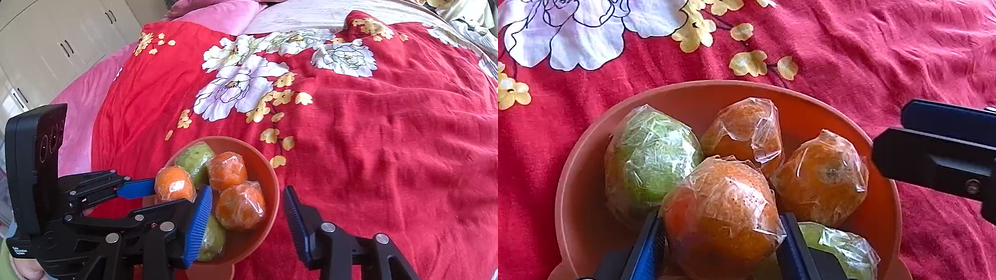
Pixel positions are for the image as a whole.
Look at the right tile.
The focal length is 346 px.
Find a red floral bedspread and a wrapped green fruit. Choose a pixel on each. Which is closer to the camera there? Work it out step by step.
Red floral bedspread: pixel (858, 8), depth ≈ 24.8 cm
Wrapped green fruit: pixel (648, 159), depth ≈ 13.3 cm
Depths: 13.3 < 24.8
Answer: wrapped green fruit
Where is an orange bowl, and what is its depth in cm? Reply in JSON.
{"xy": [583, 187], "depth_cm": 14.2}
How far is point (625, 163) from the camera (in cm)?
13.2
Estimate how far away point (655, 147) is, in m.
0.137
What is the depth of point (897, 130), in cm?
10.9
